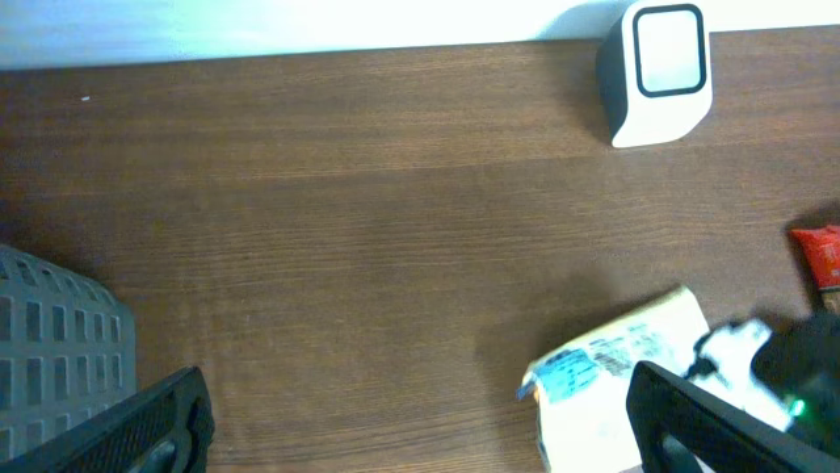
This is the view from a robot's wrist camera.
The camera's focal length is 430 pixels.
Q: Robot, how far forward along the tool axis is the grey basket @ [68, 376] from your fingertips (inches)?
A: 6.0
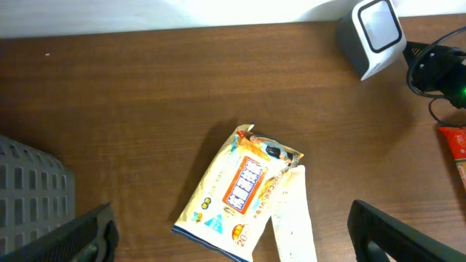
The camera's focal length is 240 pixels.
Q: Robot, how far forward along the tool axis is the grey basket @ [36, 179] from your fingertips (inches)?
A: 6.8
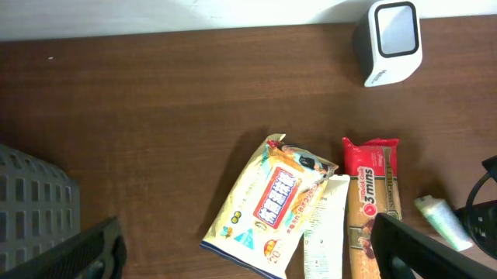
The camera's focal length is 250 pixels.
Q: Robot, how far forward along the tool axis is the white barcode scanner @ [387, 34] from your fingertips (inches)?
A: 14.8
